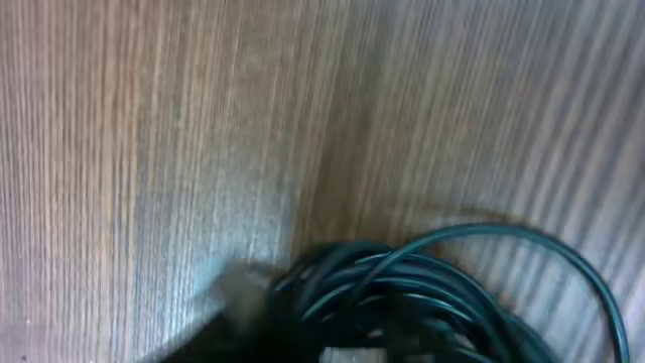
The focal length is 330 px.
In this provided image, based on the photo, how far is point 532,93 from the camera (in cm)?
9.3

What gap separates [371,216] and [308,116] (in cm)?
3.8

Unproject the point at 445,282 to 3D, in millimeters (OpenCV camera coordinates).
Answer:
(38, 31, 100)

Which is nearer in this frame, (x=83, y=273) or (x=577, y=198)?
(x=577, y=198)

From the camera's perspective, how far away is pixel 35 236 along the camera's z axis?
13.1 cm

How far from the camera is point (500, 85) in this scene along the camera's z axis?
0.308ft

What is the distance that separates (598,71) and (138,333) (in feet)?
0.596

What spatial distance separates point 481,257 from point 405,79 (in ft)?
0.200

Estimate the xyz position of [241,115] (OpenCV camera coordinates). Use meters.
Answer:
(-0.027, -0.022, 0.108)

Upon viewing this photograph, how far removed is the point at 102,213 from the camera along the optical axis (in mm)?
124

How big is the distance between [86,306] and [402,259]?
129 mm

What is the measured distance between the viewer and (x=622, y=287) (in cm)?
9.8

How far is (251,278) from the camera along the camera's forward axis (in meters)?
0.118

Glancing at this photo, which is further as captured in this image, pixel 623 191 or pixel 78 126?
pixel 78 126

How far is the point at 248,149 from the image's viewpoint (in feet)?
0.359

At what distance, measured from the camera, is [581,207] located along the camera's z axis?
0.096 metres

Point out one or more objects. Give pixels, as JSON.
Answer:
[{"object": "cables", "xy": [433, 287]}]
